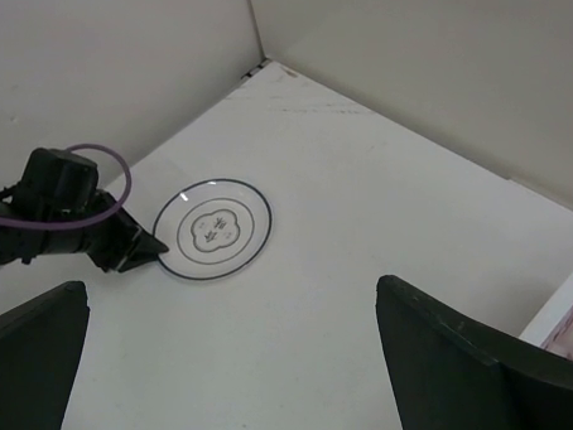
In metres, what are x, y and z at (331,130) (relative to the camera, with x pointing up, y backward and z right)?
(0.136, -0.817, 0.071)

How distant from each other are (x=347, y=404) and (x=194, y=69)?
630 millimetres

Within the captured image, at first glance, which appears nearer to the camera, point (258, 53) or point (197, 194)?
point (197, 194)

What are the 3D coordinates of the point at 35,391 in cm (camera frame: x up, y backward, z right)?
(-4.0, -10.7, -5.7)

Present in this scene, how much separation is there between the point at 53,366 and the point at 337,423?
48.9 cm

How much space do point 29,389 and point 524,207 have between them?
68.6 cm

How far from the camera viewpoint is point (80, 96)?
765 mm

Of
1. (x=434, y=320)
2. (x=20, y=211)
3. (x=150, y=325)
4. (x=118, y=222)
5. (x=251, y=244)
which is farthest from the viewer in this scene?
(x=251, y=244)

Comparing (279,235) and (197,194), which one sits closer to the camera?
(279,235)

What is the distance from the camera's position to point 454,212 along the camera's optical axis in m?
0.692

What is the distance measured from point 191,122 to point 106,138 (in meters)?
0.172

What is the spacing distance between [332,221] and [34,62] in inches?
18.95

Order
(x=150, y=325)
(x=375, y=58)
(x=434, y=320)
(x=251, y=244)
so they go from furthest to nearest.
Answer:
(x=375, y=58)
(x=251, y=244)
(x=150, y=325)
(x=434, y=320)

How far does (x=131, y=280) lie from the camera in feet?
2.311

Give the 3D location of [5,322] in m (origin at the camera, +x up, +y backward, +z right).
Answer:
(-0.023, -0.102, -0.060)

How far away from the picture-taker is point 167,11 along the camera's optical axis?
2.620 feet

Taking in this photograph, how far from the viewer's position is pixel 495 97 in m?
0.646

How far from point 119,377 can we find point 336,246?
333mm

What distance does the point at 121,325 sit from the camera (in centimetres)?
66.4

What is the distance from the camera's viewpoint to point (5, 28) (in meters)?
0.636

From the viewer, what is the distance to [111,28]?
2.443 ft

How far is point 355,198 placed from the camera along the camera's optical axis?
730 mm

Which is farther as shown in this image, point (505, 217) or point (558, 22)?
point (505, 217)
